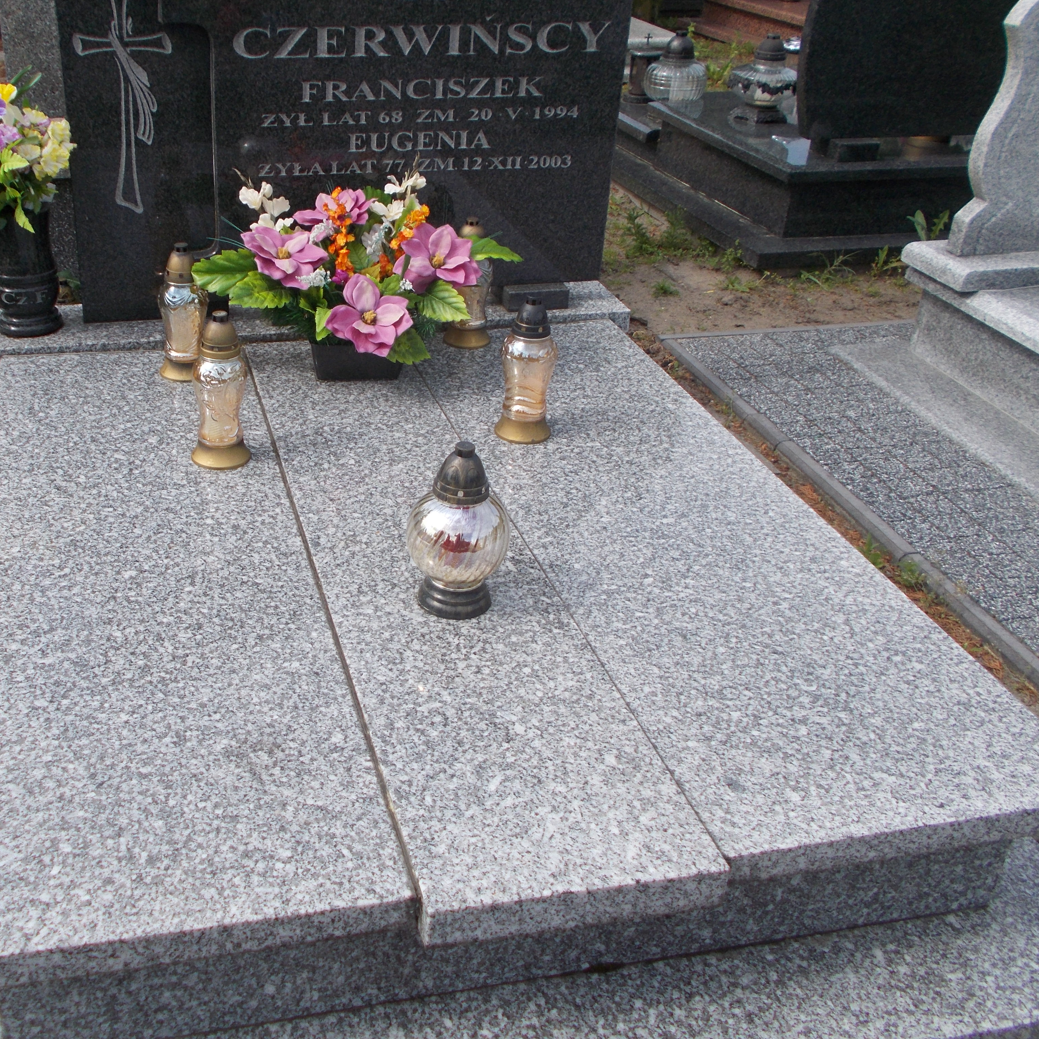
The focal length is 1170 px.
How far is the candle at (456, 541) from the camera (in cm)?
170.9
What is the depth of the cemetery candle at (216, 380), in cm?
209.8
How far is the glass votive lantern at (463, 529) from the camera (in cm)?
170.9
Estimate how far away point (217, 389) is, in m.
2.04
